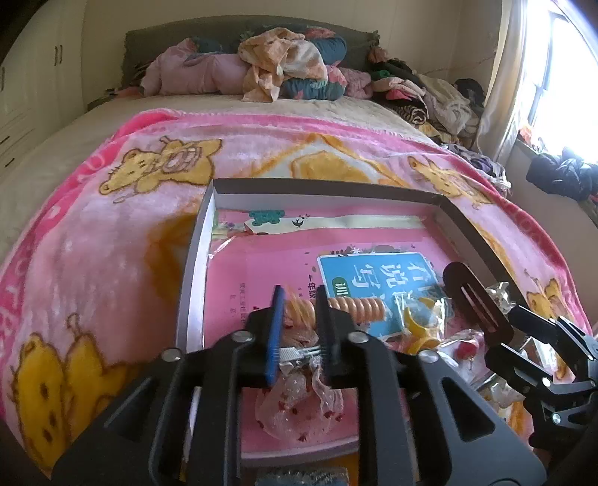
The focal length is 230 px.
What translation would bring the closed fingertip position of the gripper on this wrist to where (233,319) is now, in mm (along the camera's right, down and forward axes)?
(-45, 22, 19)

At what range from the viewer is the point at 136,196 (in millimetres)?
238

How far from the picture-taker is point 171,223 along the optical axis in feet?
0.685

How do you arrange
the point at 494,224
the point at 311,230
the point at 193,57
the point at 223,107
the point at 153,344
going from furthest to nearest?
1. the point at 193,57
2. the point at 223,107
3. the point at 494,224
4. the point at 311,230
5. the point at 153,344

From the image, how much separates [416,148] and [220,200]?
1.861 feet

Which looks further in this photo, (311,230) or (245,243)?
(311,230)

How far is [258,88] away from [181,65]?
1.741 feet

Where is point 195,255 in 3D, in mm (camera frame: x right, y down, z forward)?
(-72, 13, 149)

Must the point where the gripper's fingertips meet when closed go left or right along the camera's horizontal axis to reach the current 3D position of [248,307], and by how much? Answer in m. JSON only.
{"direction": "left", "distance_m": 0.036}

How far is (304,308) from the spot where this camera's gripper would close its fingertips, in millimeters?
10

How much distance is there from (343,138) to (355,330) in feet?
1.499

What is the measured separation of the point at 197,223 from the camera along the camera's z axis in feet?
0.544

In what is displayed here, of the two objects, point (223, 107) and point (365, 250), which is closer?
point (365, 250)

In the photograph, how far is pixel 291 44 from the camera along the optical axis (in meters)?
0.764

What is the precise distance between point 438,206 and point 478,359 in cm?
22.4

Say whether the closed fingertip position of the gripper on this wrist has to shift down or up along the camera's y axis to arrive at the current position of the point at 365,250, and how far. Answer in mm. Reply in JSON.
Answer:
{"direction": "up", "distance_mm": 22}

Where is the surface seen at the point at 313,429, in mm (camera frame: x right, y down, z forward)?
(7, 96, 86)

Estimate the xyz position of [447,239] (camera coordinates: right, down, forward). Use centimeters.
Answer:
(19.6, 0.3, 25.8)

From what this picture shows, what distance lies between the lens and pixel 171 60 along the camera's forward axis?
899mm

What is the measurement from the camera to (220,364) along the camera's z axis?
0.063 m

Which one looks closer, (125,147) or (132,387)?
(132,387)

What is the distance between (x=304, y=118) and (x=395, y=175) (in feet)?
0.926

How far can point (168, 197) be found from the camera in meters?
0.240

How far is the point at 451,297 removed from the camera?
0.186 metres

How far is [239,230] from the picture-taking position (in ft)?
0.705

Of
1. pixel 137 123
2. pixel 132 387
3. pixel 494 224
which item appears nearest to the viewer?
pixel 132 387

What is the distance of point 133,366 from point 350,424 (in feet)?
0.455
